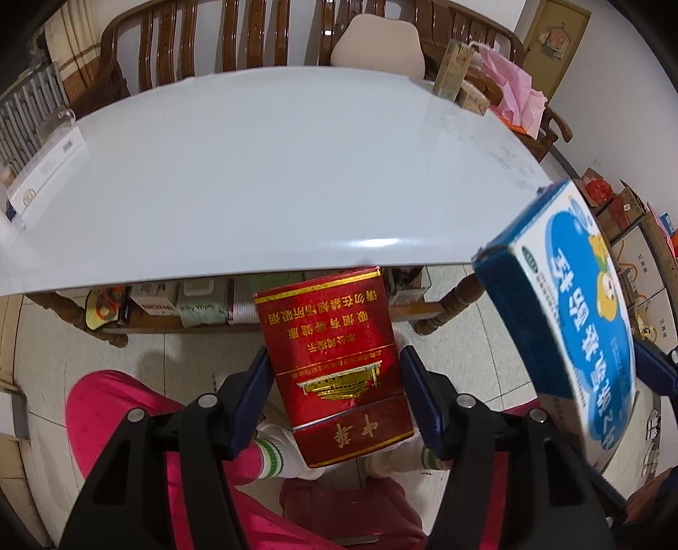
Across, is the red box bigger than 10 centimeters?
No
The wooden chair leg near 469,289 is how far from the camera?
About 47.8 centimeters
